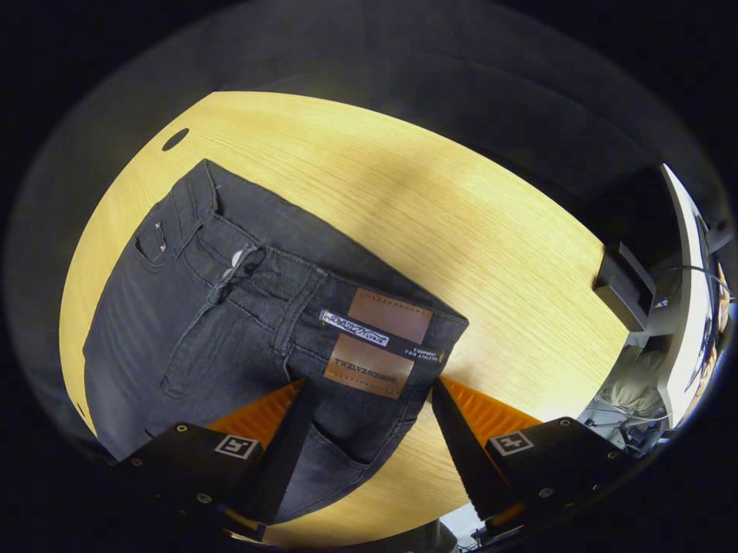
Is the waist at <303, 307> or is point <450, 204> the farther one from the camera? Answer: Point <450, 204>.
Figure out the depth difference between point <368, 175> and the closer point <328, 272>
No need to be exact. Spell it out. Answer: Three centimetres.
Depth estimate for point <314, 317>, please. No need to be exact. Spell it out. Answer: Fourteen centimetres.
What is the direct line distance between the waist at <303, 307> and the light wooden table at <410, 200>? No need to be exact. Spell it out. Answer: Eleven centimetres.
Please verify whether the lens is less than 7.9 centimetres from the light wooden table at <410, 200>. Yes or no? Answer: No.
